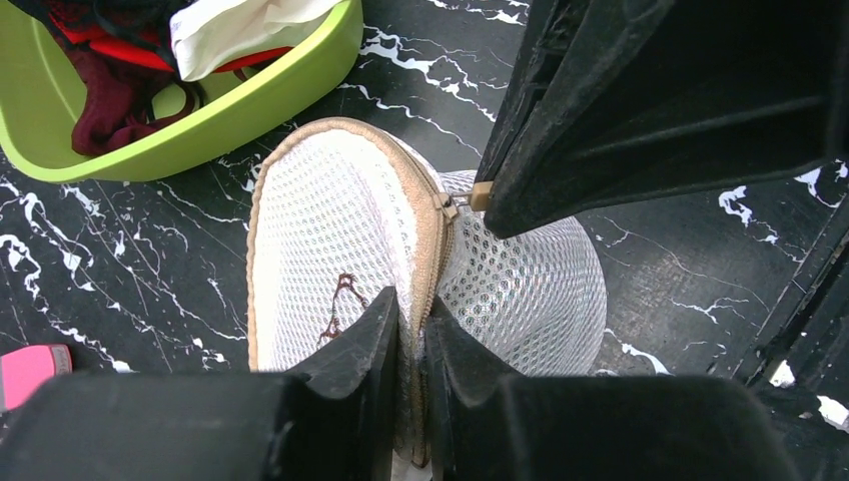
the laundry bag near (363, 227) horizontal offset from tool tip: left: 1.6 centimeters
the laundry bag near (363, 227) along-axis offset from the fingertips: 1.8 centimeters
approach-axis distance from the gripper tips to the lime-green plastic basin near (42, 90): 22.1 centimeters
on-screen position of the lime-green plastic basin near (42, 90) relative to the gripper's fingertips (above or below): above
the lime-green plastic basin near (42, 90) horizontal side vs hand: left
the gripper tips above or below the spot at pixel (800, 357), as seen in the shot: above
